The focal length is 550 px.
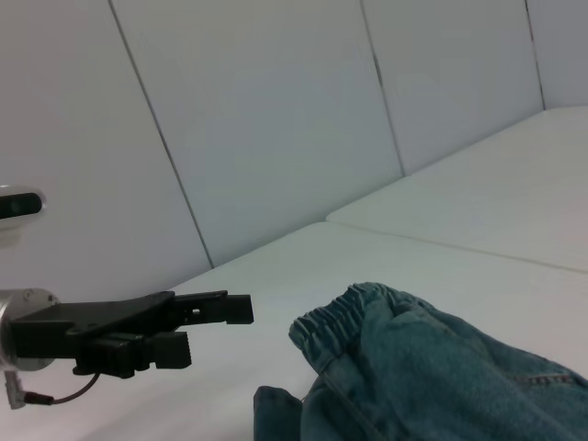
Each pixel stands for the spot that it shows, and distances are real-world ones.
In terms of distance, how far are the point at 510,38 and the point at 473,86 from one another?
125 mm

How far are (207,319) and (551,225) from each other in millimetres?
415

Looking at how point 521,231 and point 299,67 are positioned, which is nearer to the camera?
point 521,231

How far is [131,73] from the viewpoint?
772 mm

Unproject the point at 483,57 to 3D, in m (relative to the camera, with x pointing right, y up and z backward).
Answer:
(0.345, 0.308, -1.051)

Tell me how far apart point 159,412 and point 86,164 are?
395mm

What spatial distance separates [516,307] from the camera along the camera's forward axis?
0.495 metres

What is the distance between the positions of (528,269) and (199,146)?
1.621 feet

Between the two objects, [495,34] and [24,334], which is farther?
[495,34]

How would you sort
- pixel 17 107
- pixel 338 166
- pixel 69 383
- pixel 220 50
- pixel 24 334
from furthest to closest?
pixel 338 166 > pixel 220 50 > pixel 17 107 > pixel 69 383 > pixel 24 334

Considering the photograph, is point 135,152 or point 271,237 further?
point 271,237

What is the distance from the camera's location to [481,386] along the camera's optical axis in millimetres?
319

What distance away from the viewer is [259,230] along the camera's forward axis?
89.9cm

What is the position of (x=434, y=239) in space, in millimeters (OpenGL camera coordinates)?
(169, -22, -699)

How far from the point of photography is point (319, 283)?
2.218 feet

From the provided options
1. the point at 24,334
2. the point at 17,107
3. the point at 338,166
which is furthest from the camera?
the point at 338,166

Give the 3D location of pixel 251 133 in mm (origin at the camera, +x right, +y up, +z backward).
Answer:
(-75, 138, -866)

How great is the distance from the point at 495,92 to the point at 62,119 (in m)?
0.777

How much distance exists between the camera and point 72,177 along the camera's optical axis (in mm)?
759

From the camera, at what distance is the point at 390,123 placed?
98.1 centimetres

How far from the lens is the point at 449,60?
1.016m

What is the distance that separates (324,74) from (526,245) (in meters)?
0.451

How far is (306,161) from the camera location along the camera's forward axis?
3.010 ft
